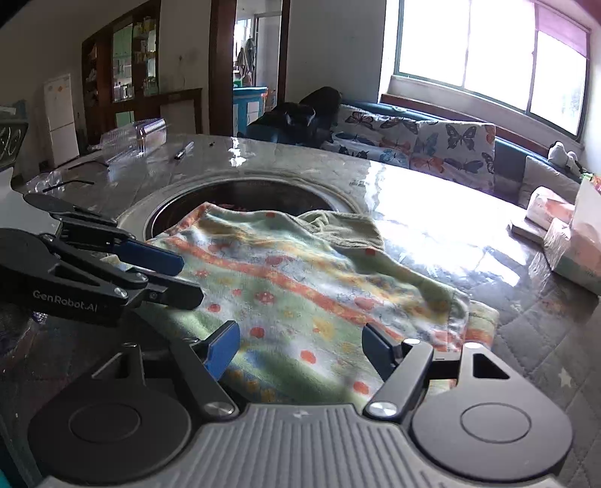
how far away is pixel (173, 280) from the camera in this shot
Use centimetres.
16.6cm.

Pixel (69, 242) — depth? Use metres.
0.141m.

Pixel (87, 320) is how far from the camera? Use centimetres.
10.0cm.

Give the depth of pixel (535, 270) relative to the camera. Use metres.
0.273m.

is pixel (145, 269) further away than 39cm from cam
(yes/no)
No.

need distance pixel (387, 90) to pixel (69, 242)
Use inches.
106.8in.

